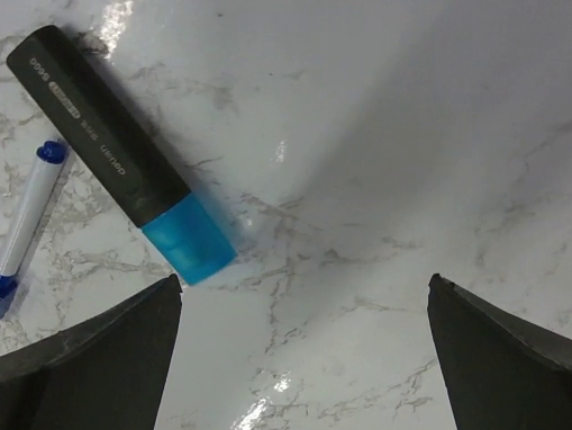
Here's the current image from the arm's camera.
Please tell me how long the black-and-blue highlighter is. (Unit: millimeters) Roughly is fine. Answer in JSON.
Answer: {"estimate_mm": 104}
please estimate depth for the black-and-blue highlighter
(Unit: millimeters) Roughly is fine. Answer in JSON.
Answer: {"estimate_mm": 159}
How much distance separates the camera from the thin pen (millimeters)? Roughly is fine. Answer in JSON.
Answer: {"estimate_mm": 189}
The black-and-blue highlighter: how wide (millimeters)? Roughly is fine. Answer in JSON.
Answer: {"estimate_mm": 25}
